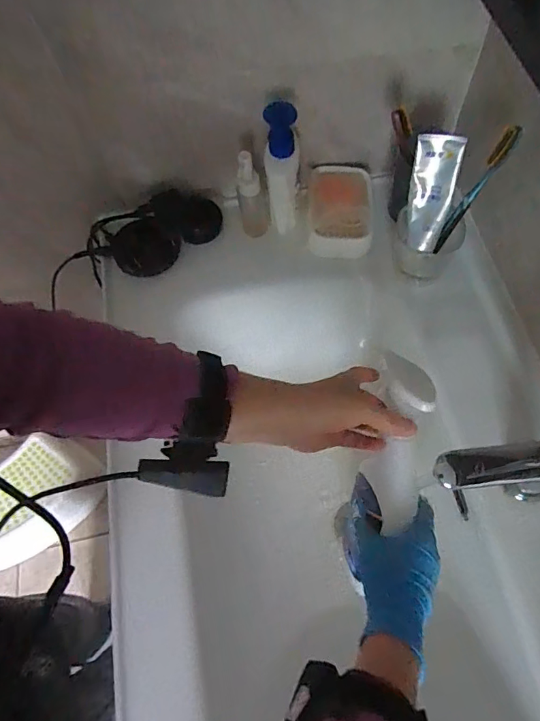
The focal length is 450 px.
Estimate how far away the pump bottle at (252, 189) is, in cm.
57.7
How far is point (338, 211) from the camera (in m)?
0.608
